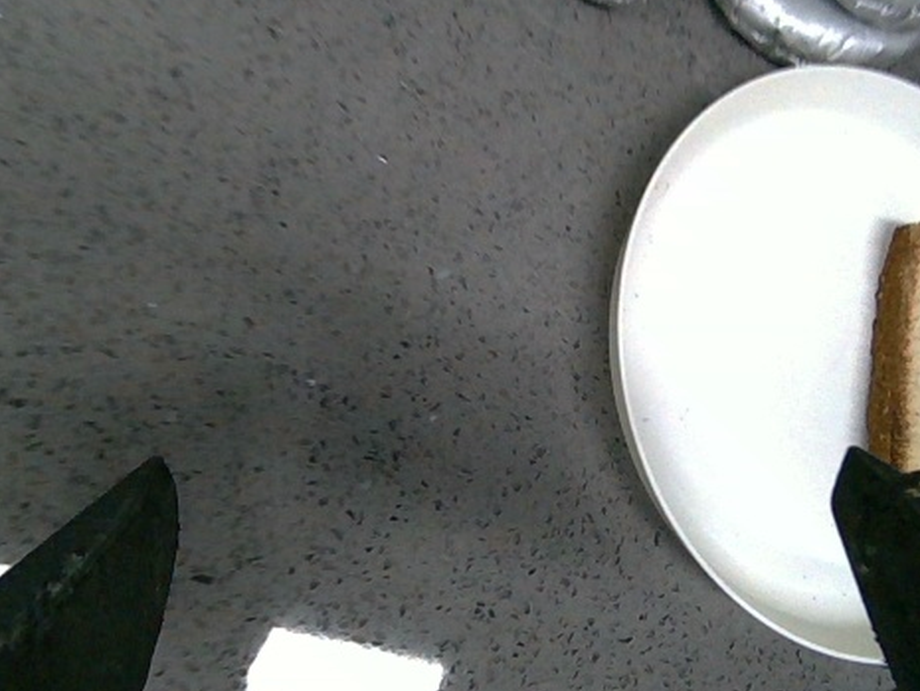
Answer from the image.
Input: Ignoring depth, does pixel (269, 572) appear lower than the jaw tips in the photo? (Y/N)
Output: Y
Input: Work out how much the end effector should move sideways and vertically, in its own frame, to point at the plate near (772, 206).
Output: right by 0.107 meters, then down by 0.027 meters
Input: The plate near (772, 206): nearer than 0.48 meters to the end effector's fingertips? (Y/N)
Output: Y
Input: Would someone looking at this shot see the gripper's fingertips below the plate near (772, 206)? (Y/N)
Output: Y
